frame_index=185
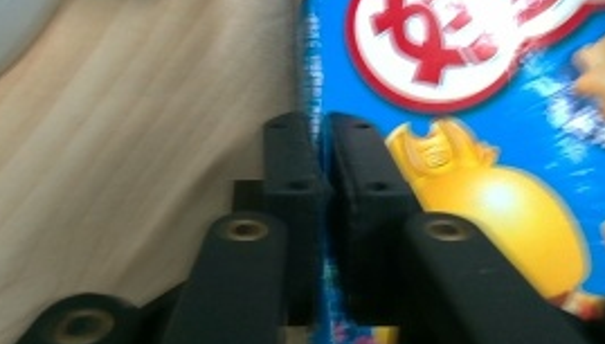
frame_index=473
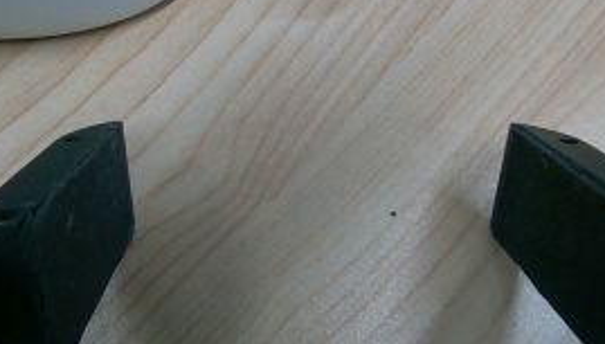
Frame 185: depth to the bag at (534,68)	126 mm
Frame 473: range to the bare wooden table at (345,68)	119 mm
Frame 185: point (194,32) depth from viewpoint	124 mm
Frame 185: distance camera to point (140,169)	113 mm
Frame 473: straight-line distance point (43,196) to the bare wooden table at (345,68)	77 mm
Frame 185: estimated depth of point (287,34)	127 mm
